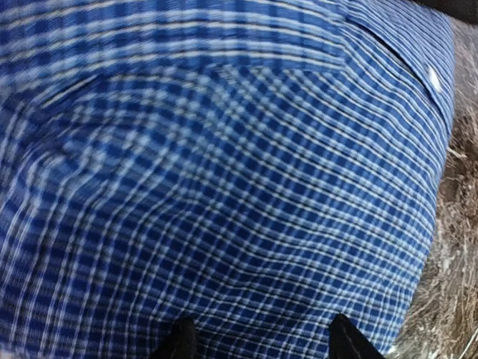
**Question:** How would the gripper need to translate, in its own coordinates, for its tips to touch the cloth near (223, 148), in inches?
**Answer:** 0.5 in left / 2.3 in up / 1.1 in forward

**Question:** Looking at the image, how far left or right of the fingertips is the white button near (432, 75), in inches?
**Answer:** 3.6 in right

**Question:** Tell me the distance from the viewpoint to the white button near (432, 75). [inches]
**Answer:** 5.0 in

